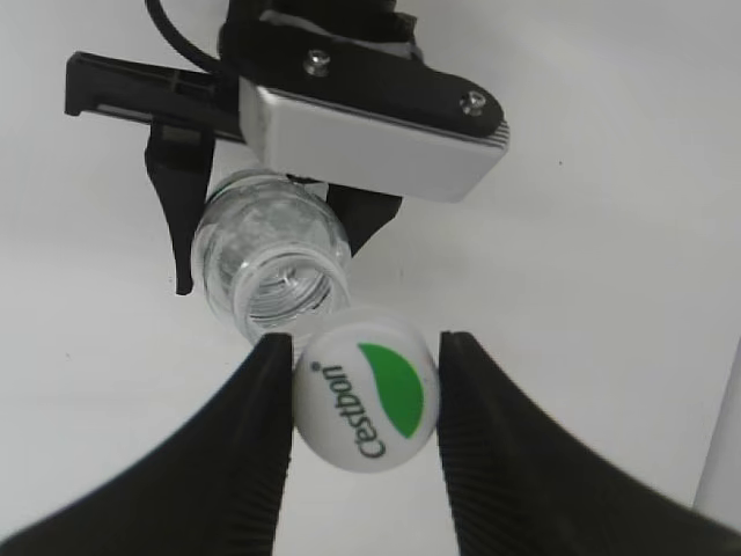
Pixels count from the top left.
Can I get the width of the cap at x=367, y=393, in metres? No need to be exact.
0.03 metres
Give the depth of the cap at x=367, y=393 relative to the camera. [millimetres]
104 millimetres
